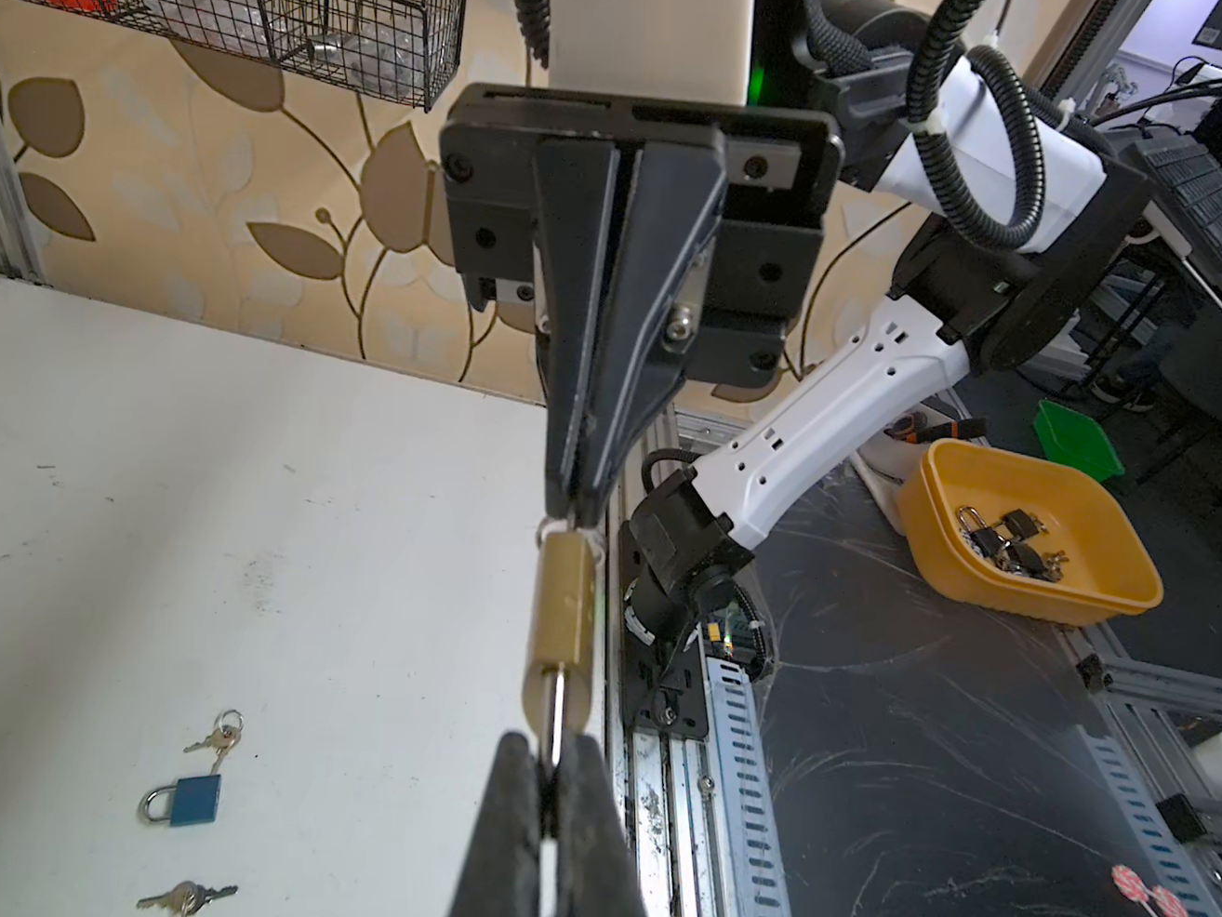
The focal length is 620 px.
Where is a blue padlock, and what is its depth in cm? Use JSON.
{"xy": [192, 792], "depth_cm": 39.2}
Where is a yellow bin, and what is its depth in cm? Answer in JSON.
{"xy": [966, 474], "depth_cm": 72.7}
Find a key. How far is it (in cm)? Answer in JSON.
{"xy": [229, 730], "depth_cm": 42.4}
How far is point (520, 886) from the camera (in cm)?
6.6
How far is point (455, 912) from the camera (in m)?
0.063
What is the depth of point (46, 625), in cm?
44.8
